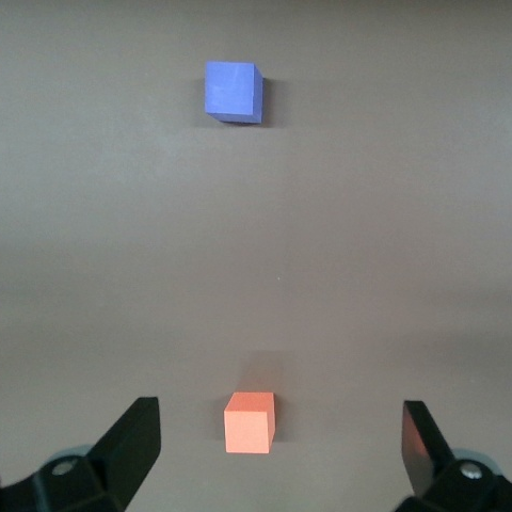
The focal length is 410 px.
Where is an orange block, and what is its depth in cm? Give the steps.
Pixel: (251, 421)
Edge pixels: (250, 392), (250, 453)
Size in pixels = 453 - 392 = 61 px
Real size ≈ 8.4 cm
Distance from the camera = focal length * real size / size in pixels = 410 * 8.4 / 61 = 56.5 cm
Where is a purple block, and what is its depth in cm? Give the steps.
Pixel: (230, 92)
Edge pixels: (234, 62), (234, 123)
Size in pixels = 123 - 62 = 61 px
Real size ≈ 7.2 cm
Distance from the camera = focal length * real size / size in pixels = 410 * 7.2 / 61 = 48.4 cm
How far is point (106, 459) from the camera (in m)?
0.113
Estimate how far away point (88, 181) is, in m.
0.583
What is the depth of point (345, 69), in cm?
54.4
